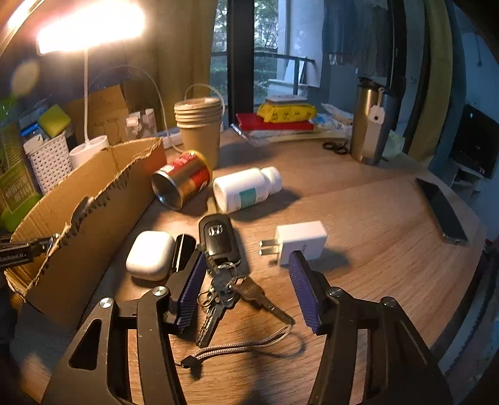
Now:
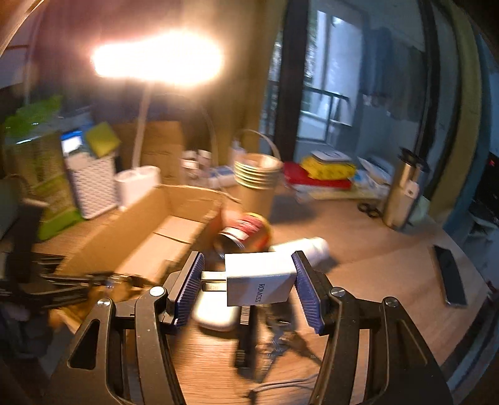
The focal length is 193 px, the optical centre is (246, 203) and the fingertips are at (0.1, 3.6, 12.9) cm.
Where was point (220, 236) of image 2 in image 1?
[155, 176]
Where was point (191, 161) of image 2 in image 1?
[134, 119]
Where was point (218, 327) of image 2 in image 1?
[148, 274]
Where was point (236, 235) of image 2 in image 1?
[166, 170]
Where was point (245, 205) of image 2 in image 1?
[186, 147]
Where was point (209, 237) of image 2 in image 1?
[145, 182]
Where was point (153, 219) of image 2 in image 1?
[101, 181]
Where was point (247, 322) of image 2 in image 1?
[179, 264]
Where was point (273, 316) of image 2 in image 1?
[211, 256]
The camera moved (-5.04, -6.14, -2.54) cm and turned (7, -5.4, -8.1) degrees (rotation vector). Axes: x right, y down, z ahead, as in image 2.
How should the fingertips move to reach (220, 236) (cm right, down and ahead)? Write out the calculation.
In image 1: (155, 176)
Lens distortion: too large to triangulate
Depth ≈ 25.0 cm
Right of the camera = (x − centre x) × depth ÷ focal length = (220 − 246) × 25.0 ÷ 193 = -3.4 cm
Down from the camera = (y − centre y) × depth ÷ focal length = (236 − 203) × 25.0 ÷ 193 = 4.3 cm
Offset = (right, down, depth) − fingertips = (-3.4, 4.3, 25.0) − (0.1, 3.6, 12.9) = (-3.5, 0.7, 12.1) cm
Between the fingers? no
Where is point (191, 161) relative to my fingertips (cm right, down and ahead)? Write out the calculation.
In image 1: (134, 119)
Lens distortion: too large to triangulate
Depth ≈ 31.9 cm
Right of the camera ≈ -9.6 cm
Down from the camera ≈ -7.2 cm
Offset = (right, down, depth) − fingertips = (-9.6, -7.2, 31.9) − (0.1, 3.6, 12.9) = (-9.7, -10.8, 19.0) cm
Between the fingers? no
